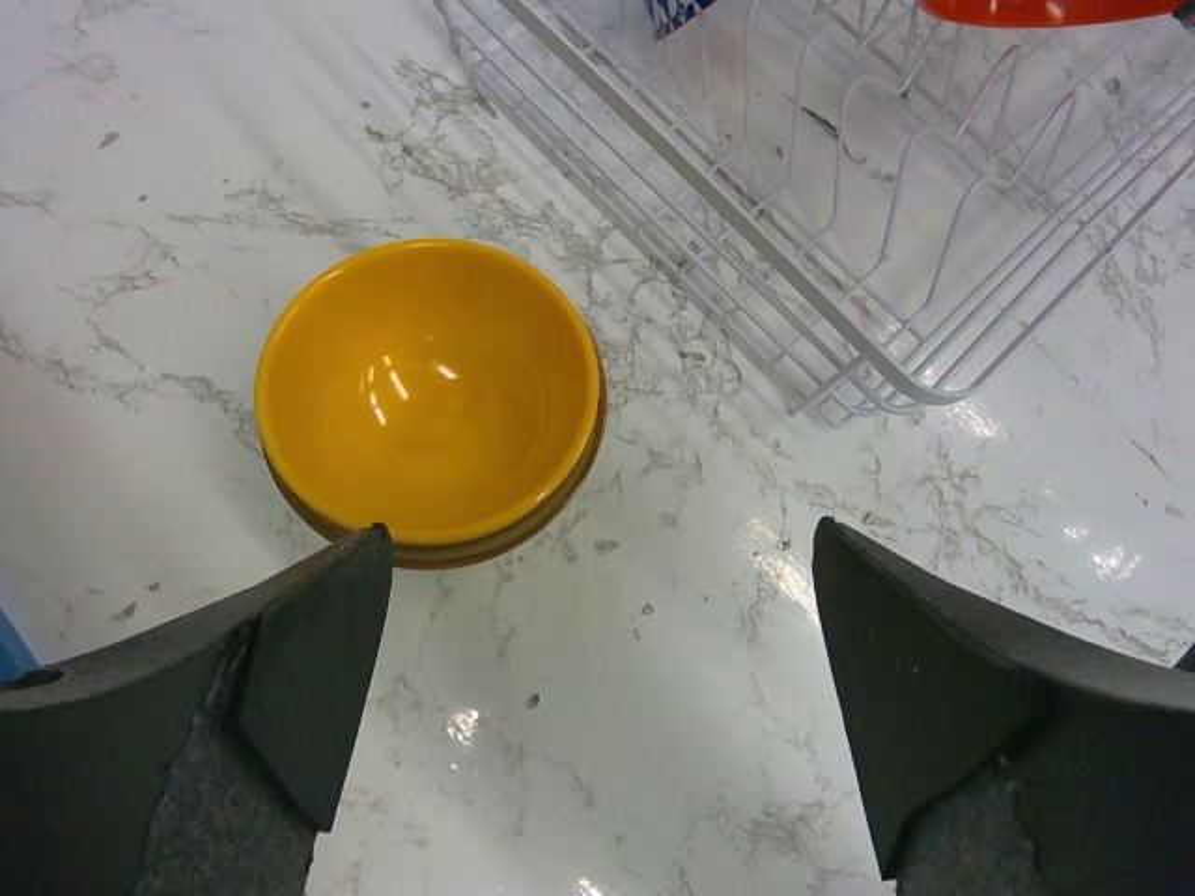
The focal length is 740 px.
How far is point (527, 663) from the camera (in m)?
0.317
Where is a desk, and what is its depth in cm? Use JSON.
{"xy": [710, 710], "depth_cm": 31.8}
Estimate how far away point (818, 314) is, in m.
0.368
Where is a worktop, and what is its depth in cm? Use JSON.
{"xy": [150, 243], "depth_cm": 34.9}
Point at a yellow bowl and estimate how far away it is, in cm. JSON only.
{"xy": [430, 392], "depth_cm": 27.3}
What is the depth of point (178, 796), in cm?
7.6
